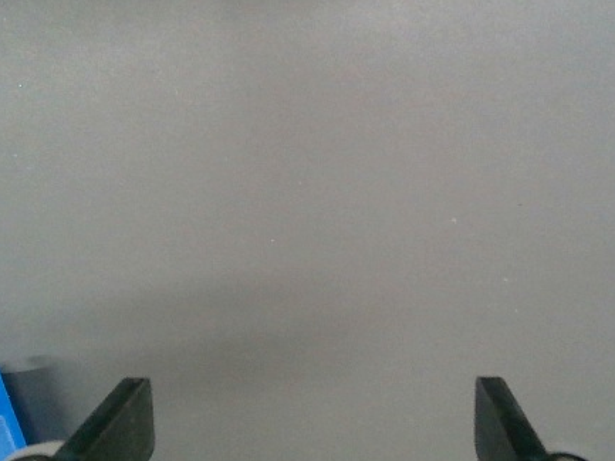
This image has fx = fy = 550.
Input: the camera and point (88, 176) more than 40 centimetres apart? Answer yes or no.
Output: Yes.
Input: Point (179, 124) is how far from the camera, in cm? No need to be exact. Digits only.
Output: 55
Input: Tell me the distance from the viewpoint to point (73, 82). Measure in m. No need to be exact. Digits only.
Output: 0.55
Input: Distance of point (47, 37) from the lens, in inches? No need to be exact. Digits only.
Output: 21
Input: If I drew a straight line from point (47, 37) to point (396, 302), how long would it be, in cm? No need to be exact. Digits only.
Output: 44
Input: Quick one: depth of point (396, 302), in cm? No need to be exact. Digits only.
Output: 59
